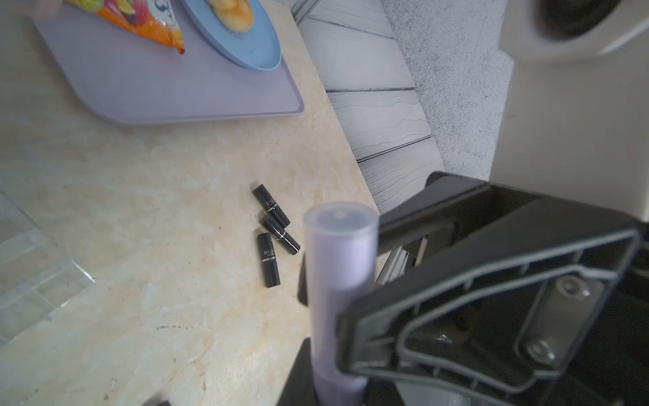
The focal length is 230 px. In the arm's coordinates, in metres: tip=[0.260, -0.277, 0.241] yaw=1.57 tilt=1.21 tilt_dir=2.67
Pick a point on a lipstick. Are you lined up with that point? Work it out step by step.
Lipstick: pixel (269, 223)
Where the gripper would land if it went straight down: (159, 350)
Gap right in the picture ≈ 0.091 m
Gap up in the picture ≈ 0.160 m
Picture right, in the arm's axes = (cos(yaw), sin(yaw)) = (cos(1.57), sin(1.57)) = (0.001, 1.000)
Picture up, in the arm's axes = (-sin(yaw), cos(yaw)) = (-1.000, 0.001)
Move = gap right × picture right + gap up × picture up = 0.091 × (0.001, 1.000) + 0.160 × (-1.000, 0.001) = (-0.160, 0.091) m
Target = tip + move = (0.260, -0.277) + (-0.160, 0.091) = (0.100, -0.186) m
Length of the move = √((-0.160)² + 0.091²) = 0.184 m
Lined up (within 0.02 m)? 0.184 ≥ 0.02, so no
